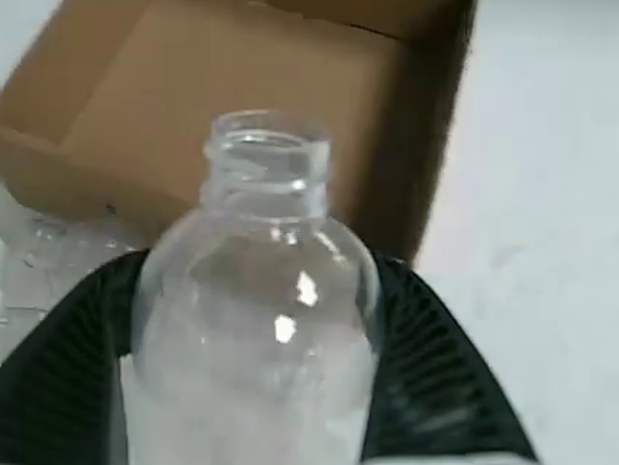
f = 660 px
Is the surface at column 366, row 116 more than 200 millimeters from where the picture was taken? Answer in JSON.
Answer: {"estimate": true}
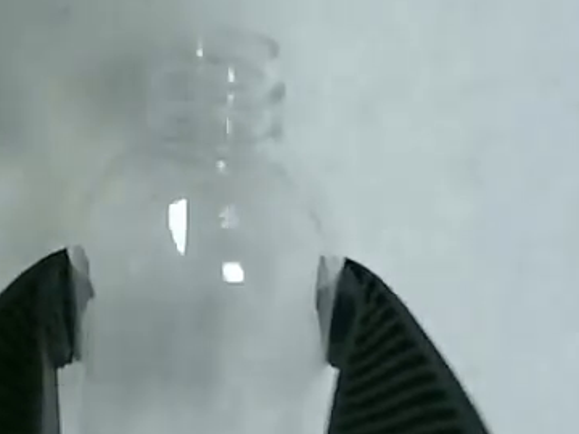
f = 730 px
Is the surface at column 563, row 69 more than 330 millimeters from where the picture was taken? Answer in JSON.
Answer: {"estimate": false}
